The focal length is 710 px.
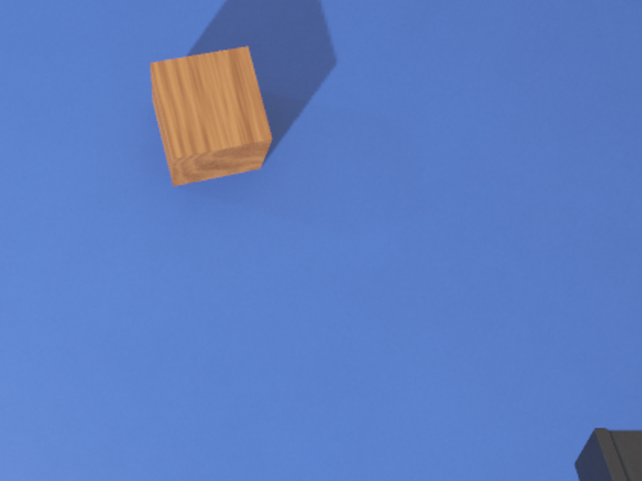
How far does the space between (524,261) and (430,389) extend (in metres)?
0.08

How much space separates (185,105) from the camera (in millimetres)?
296

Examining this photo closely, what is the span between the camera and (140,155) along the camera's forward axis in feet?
1.08

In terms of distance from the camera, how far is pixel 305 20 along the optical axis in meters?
0.36

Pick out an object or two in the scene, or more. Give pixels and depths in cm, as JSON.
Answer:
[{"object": "block", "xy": [210, 114], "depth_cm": 29.7}]

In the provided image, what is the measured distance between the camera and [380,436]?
32.7 cm

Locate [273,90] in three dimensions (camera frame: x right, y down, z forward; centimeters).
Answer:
(-2.4, -7.4, 35.1)

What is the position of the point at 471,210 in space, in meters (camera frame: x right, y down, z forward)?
(0.075, -0.015, 0.360)

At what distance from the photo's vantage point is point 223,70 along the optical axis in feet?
0.99

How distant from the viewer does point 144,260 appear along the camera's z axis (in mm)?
321

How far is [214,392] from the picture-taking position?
316 millimetres

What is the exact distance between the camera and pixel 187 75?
298 mm
